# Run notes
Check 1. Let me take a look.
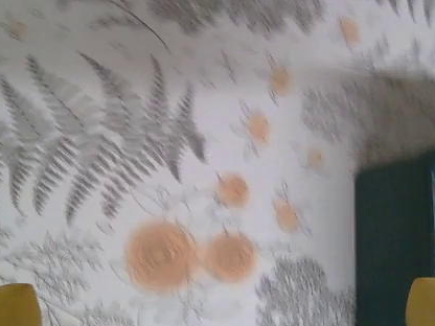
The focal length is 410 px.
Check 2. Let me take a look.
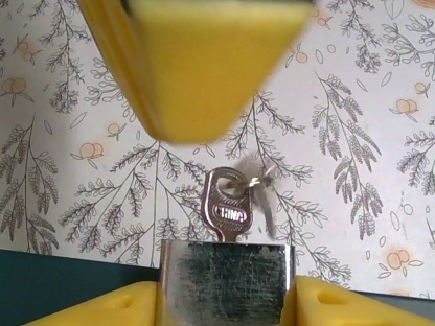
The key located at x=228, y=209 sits 98mm from the camera.
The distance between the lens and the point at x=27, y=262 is 101mm.
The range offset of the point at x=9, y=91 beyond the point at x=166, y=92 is 179mm.
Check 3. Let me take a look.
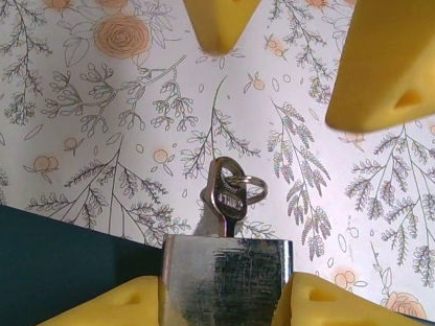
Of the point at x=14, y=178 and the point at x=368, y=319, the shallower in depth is the point at x=368, y=319.
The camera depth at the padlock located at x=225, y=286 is 86mm.
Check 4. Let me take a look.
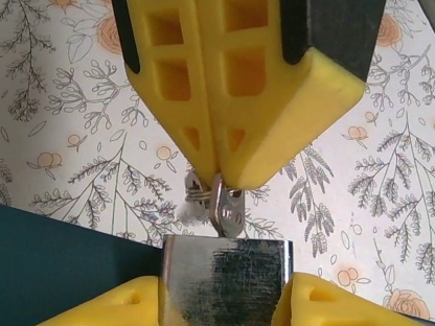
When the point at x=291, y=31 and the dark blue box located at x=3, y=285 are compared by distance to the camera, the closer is the point at x=291, y=31.
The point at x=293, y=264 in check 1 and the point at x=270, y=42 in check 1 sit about 143mm from each other.
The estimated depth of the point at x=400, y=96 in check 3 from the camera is 91mm.
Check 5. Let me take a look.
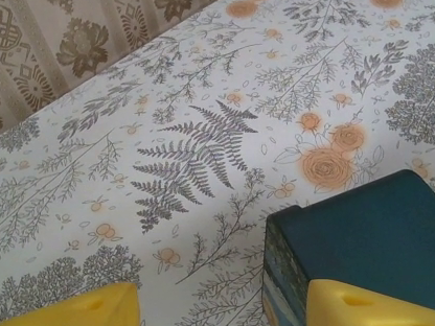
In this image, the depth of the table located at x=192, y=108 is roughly 416mm.
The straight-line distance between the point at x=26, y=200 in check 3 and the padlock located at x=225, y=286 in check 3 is 180mm.
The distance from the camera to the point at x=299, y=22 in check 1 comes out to 271mm.
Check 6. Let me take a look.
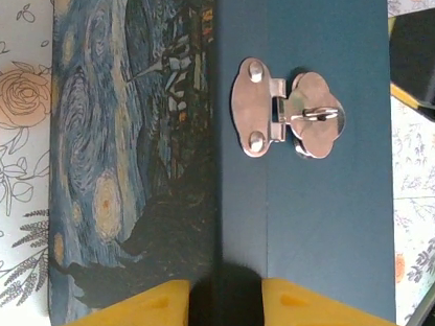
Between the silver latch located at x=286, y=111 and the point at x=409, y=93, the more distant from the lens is the point at x=409, y=93.
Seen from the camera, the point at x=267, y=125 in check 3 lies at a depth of 276mm.
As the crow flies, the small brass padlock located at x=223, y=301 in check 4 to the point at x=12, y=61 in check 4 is 242mm.
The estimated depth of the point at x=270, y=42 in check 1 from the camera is 266mm.
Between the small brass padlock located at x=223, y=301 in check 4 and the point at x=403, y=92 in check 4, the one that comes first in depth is the small brass padlock located at x=223, y=301 in check 4.
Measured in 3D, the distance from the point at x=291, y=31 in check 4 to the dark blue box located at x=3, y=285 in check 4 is 86mm.
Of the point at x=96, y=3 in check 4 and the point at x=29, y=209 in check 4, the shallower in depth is the point at x=29, y=209 in check 4.
